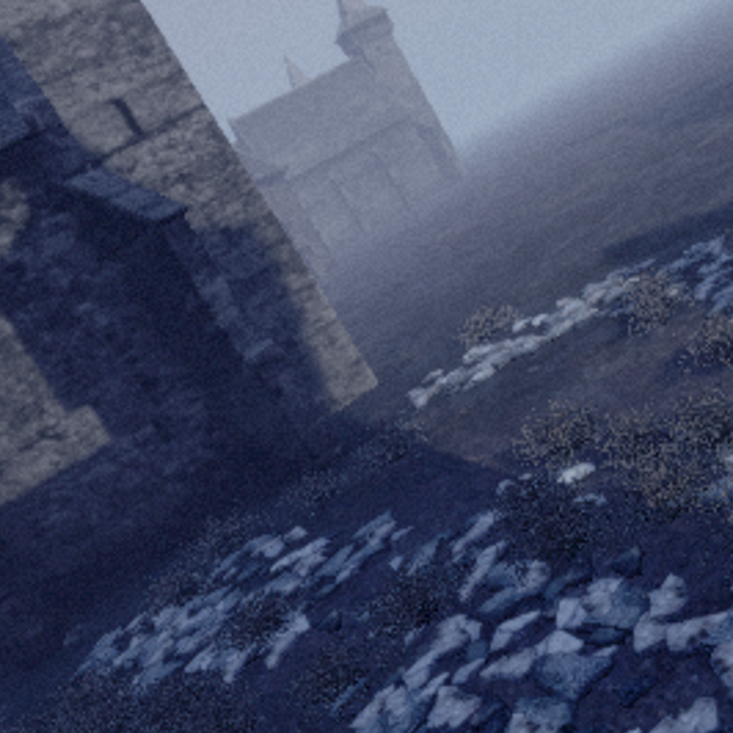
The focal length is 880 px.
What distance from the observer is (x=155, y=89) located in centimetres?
1775

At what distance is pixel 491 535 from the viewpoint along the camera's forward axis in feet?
30.2

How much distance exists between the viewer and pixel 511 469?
34.5 feet

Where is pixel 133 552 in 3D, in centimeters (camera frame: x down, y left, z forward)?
(313, 375, 1585)

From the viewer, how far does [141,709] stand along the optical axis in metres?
10.5

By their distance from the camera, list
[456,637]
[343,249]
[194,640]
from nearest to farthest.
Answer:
[456,637]
[194,640]
[343,249]

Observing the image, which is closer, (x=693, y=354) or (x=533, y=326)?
(x=693, y=354)

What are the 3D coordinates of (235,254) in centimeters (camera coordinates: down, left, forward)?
(-224, 243, 1830)

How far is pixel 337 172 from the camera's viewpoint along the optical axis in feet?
243

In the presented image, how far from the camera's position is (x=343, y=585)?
10.3 meters

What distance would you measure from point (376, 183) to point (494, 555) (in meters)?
68.4

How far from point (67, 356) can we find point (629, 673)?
38.6 feet

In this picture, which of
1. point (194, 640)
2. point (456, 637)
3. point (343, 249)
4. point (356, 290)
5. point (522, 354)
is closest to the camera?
point (456, 637)

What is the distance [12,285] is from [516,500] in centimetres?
951

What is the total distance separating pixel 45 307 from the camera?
50.3ft

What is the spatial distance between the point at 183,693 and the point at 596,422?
5.27 metres

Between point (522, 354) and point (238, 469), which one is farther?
point (238, 469)

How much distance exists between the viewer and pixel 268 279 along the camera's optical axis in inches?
727

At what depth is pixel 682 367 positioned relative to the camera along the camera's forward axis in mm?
9794

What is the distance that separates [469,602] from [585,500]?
1.45 m

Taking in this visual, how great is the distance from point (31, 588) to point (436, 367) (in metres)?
7.85

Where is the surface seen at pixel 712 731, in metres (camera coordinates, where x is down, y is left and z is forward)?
(2.14, -2.04, 4.91)

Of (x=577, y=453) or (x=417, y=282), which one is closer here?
(x=577, y=453)
